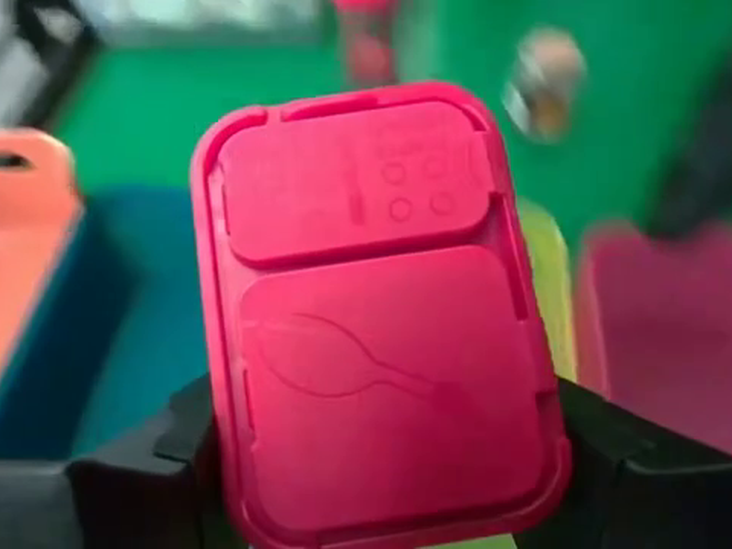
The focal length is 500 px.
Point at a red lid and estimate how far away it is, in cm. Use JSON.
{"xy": [395, 447], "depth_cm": 6.3}
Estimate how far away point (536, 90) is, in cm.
36.2
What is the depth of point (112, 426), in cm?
28.5
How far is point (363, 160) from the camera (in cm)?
6.7
